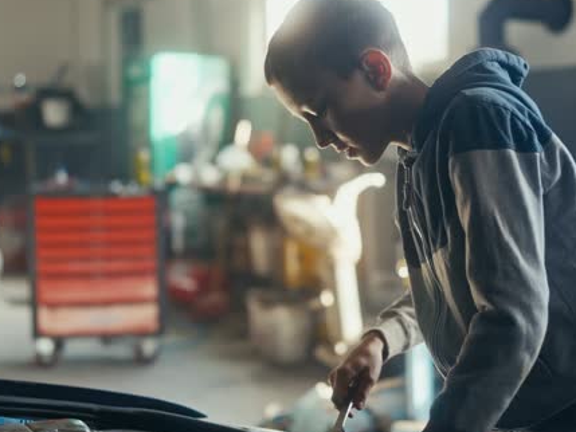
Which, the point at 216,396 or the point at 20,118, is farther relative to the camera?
the point at 20,118

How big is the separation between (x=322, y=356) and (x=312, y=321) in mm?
271

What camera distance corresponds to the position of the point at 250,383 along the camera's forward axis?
4443 mm

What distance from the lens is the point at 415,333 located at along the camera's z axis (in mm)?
1330

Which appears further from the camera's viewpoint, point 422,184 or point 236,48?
point 236,48

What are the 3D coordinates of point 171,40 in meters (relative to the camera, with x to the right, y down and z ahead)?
(-1.02, -1.53, 8.15)

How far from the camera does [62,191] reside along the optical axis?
15.9 ft

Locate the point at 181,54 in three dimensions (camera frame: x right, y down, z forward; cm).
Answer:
(-78, -118, 684)

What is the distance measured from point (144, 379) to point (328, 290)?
986 mm

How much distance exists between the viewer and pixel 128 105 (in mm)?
8023

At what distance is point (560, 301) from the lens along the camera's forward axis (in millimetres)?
1071

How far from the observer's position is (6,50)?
10021 mm

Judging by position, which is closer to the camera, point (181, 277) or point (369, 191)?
point (369, 191)

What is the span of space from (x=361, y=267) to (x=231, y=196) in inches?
59.9

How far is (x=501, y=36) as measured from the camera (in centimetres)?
429

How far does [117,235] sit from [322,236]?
1119mm

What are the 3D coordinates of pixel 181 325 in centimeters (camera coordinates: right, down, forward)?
(-66, 68, 587)

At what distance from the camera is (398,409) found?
136 inches

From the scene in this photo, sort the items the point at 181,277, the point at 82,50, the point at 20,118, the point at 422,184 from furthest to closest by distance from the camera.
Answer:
the point at 82,50 → the point at 20,118 → the point at 181,277 → the point at 422,184

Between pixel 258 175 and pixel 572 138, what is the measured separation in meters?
2.03

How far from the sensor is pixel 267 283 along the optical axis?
20.0 ft

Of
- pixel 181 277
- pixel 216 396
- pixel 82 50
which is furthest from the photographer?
pixel 82 50

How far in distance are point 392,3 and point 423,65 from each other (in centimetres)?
57
